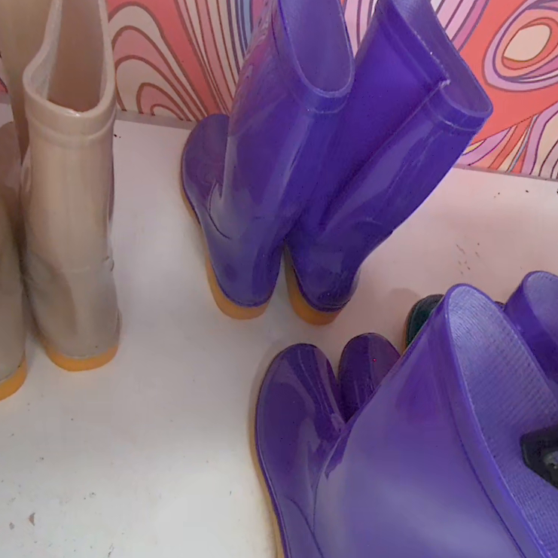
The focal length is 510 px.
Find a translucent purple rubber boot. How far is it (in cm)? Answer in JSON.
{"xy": [419, 107], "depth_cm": 35.5}
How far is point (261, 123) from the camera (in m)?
0.34
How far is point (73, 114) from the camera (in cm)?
20.6
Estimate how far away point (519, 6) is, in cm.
64.6
